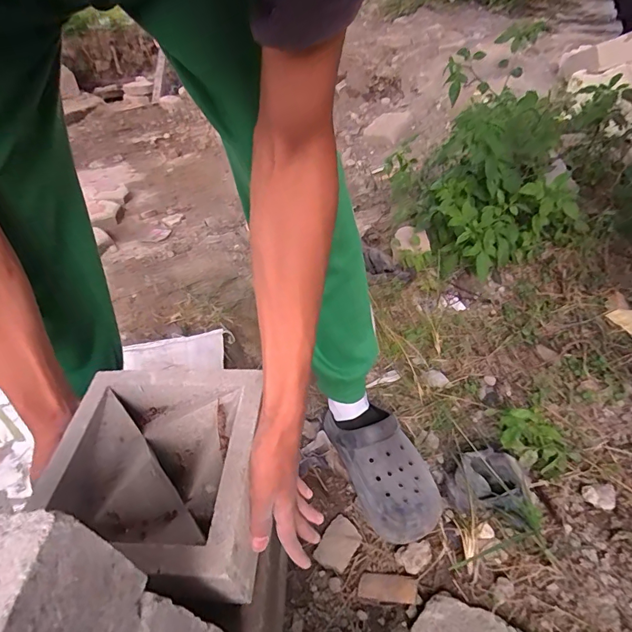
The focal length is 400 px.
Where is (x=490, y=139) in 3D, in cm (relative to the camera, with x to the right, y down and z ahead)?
(35.8, -36.2, 82.8)

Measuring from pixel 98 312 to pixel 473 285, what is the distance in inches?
29.87

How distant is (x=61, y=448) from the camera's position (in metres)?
0.405

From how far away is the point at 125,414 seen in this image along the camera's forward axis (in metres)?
0.452

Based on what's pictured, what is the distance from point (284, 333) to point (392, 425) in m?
0.336

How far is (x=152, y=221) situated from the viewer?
162.9 cm

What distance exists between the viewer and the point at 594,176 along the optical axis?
1.025m

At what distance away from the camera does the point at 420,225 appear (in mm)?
1033

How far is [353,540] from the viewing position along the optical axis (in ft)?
1.963

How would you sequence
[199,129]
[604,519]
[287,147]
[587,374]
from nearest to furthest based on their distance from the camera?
[287,147] → [604,519] → [587,374] → [199,129]

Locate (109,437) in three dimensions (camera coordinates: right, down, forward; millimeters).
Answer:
(-223, 131, 435)

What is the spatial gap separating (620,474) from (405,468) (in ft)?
0.991

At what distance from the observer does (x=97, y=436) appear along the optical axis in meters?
0.431

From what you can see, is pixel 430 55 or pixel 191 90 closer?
pixel 191 90

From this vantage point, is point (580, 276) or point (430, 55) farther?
point (430, 55)

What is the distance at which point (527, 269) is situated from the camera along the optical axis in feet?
2.942

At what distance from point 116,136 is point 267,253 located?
2.466 metres

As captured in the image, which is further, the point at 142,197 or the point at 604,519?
the point at 142,197

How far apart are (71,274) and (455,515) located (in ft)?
2.032

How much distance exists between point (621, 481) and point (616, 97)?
814 millimetres

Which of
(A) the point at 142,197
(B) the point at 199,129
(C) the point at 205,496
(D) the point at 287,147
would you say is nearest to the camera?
(D) the point at 287,147

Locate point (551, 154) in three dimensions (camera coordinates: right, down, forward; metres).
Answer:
(0.537, -0.370, 0.923)

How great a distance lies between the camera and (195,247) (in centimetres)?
142.8
